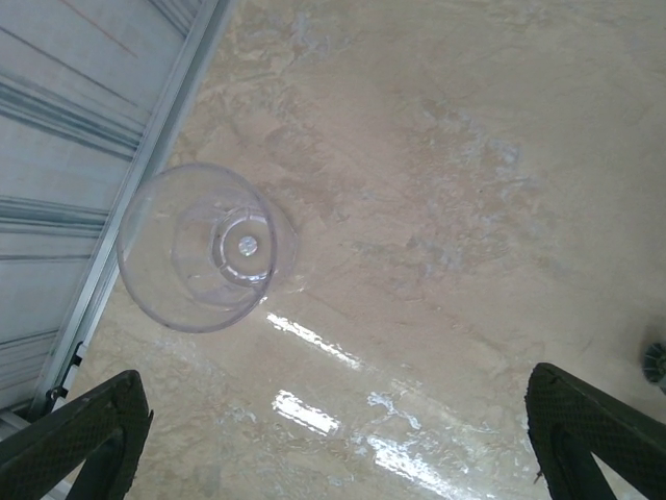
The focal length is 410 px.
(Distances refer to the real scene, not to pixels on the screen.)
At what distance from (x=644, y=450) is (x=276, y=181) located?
25.2 centimetres

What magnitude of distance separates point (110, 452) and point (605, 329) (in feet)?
0.911

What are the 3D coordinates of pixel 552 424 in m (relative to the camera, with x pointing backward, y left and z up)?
(-0.085, -0.047, -0.037)

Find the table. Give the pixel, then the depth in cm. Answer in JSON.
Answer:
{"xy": [468, 156], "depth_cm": 26.6}

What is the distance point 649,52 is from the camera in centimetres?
25.0

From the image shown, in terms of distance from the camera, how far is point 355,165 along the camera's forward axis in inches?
10.92

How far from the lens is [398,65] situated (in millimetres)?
273

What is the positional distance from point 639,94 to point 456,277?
16.1 centimetres

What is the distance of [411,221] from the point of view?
0.272m

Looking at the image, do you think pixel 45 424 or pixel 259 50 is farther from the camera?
pixel 259 50

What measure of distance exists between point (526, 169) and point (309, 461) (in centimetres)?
24.6

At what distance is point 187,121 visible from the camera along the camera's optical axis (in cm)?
29.6

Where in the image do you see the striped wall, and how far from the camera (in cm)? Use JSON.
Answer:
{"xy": [62, 125], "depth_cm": 27.7}

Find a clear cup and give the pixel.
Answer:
[203, 248]

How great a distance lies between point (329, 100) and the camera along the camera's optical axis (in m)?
0.280

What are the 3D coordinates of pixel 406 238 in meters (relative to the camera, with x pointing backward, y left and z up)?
(-0.272, -0.052, 0.006)

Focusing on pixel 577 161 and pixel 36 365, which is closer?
pixel 577 161

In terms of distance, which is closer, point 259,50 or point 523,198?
point 523,198

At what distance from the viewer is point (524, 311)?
0.856 ft

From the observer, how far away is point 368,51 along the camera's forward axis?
27.6cm
